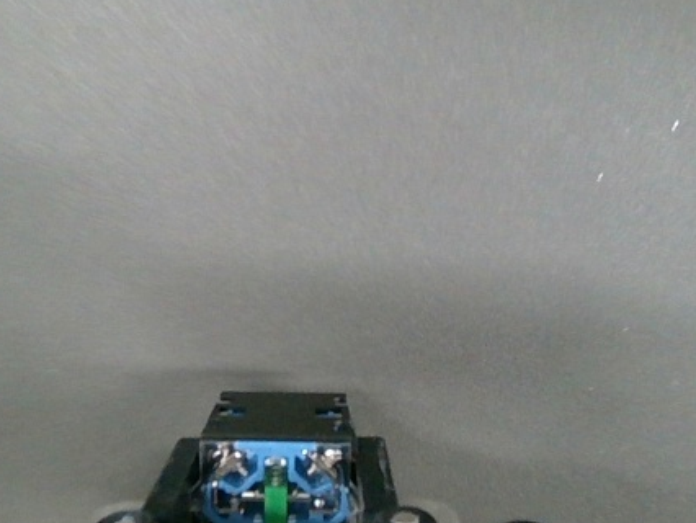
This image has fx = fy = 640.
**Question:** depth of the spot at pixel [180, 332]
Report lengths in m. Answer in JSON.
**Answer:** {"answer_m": 0.183}

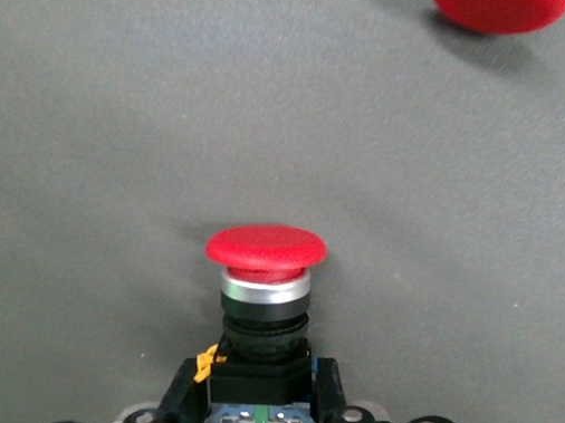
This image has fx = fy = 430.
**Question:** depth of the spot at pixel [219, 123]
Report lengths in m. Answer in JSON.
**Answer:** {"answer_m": 0.155}

